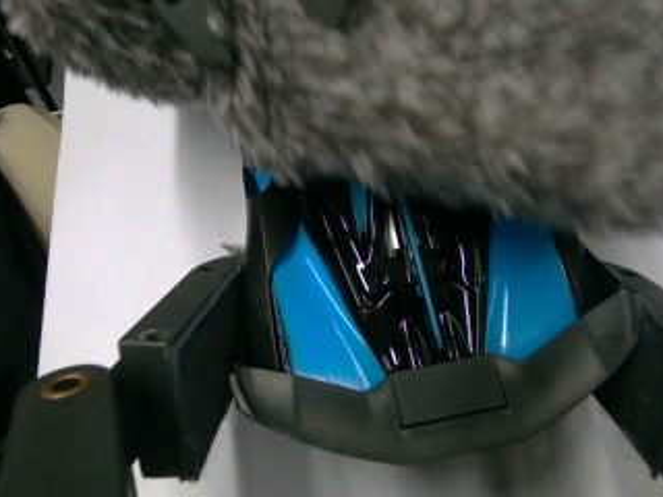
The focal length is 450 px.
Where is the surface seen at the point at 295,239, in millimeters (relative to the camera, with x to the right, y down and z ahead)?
(-6, -2, 81)

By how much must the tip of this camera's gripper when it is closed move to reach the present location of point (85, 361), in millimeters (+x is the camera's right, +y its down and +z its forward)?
(-76, 21, 1)

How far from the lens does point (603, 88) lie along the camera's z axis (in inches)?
2.54

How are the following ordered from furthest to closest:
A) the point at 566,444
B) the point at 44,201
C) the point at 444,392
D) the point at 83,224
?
1. the point at 44,201
2. the point at 83,224
3. the point at 566,444
4. the point at 444,392

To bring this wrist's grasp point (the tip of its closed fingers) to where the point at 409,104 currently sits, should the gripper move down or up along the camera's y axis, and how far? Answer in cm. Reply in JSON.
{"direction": "up", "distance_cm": 2.8}

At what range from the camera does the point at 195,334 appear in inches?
2.53

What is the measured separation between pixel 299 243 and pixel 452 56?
0.04 m

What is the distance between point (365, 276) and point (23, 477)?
0.165ft

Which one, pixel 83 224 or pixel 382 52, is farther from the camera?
pixel 83 224

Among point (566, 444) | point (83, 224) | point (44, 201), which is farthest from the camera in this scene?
point (44, 201)

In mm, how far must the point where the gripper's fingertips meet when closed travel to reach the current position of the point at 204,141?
70

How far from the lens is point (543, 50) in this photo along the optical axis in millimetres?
65

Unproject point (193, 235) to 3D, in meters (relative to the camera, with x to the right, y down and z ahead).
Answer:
(-0.036, -0.004, 0.122)

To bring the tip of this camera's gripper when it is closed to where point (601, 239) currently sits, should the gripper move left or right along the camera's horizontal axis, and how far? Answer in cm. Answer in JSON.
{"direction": "right", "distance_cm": 5.0}

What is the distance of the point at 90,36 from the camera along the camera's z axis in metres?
0.07

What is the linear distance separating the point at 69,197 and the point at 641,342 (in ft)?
0.46

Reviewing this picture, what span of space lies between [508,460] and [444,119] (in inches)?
2.87

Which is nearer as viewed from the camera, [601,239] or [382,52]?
[382,52]

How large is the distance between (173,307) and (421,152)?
44 millimetres

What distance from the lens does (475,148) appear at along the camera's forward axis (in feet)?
0.22

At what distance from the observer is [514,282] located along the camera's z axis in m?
0.07

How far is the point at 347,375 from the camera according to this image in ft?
0.22

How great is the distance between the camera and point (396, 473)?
0.10 m

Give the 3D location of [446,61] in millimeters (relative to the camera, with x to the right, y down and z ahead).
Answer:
(17, -28, 66)

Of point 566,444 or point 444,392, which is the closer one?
point 444,392

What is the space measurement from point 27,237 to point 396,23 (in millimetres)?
237

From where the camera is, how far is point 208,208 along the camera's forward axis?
12.5cm
